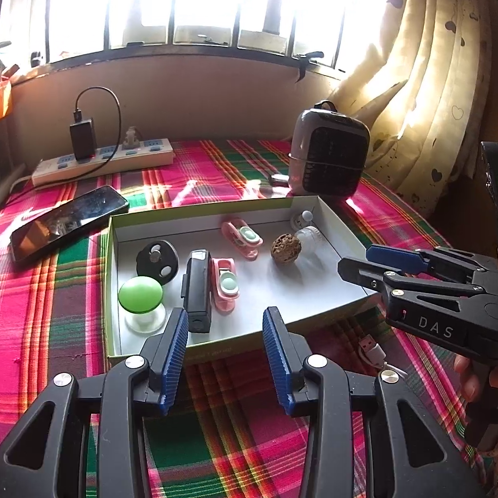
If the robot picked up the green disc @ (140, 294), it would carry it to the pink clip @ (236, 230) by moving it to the right in the frame.
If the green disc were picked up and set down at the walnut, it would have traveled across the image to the right.
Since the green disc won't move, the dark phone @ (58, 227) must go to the right in the image to meet it.
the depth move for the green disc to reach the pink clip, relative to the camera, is farther
